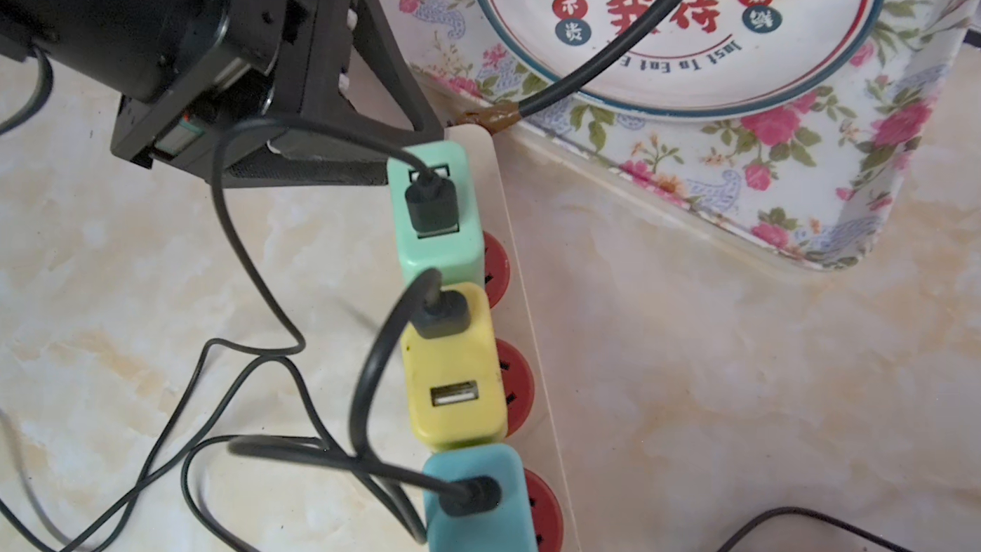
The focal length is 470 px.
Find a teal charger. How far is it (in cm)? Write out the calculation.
Position in the image: (475, 540)
Endpoints: (429, 549), (536, 537)
Size in pixels = sqrt((536 - 429)**2 + (549 - 537)**2) = 108 px
Real size ~ 2.6 cm
Depth = focal length * real size / size in pixels = 470 * 2.6 / 108 = 11.3 cm
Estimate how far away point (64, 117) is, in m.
0.267
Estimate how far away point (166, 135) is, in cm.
15.0
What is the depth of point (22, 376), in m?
0.222
